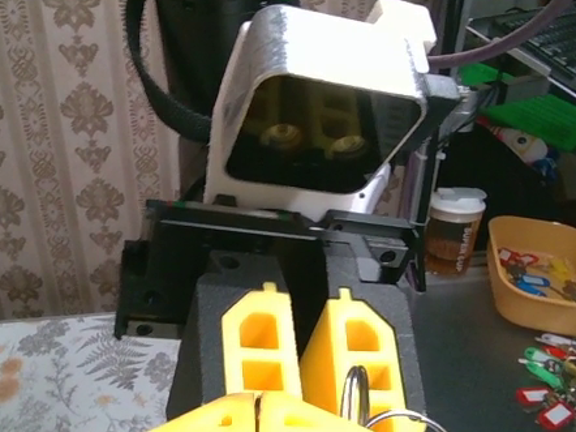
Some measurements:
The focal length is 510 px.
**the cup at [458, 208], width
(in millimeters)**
77 millimeters.

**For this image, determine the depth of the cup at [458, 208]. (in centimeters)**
79.4 centimeters.

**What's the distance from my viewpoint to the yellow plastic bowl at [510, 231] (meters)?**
0.884 meters.

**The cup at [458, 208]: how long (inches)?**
5.7 inches.

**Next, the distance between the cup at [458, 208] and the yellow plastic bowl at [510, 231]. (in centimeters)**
16.2 centimeters.

